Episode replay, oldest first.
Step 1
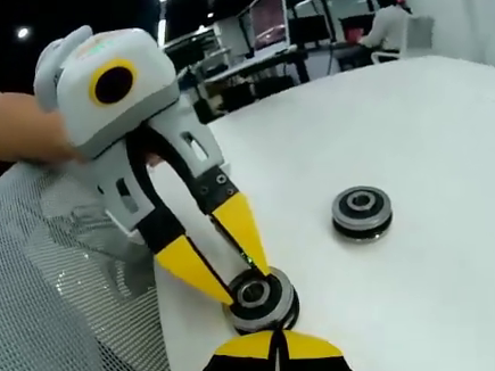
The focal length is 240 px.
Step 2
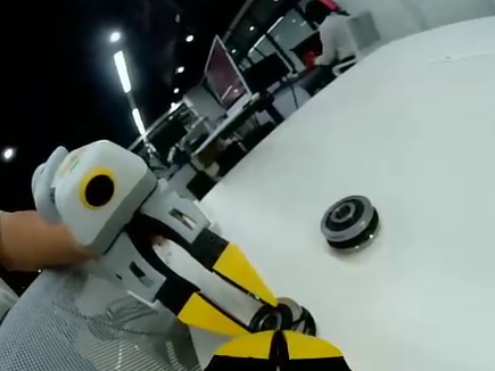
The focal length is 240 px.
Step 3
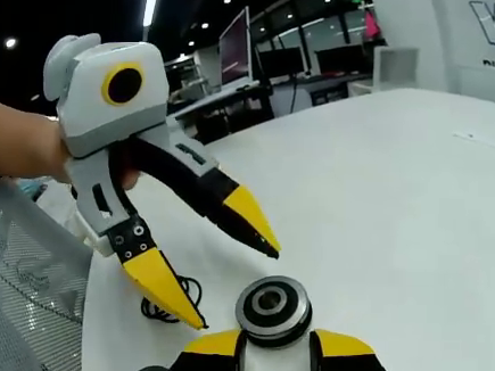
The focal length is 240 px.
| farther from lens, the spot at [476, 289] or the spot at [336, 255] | the spot at [336, 255] |
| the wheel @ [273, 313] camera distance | 0.112 m |
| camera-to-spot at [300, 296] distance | 0.119 m |
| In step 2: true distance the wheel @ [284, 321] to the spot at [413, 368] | 0.080 m |
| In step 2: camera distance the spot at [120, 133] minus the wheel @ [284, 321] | 3.850 m |
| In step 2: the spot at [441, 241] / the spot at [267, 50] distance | 4.119 m |
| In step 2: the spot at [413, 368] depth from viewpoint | 0.068 m |
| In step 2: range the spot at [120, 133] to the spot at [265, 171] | 4.388 m |
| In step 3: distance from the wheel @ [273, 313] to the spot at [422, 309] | 0.089 m |
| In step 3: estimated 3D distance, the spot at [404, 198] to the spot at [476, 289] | 0.117 m |
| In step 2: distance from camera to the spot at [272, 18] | 3.085 m |
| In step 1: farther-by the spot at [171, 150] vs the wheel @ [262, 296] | 0.024 m |
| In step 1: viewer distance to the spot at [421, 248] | 0.120 m |
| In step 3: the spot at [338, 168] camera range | 0.281 m |
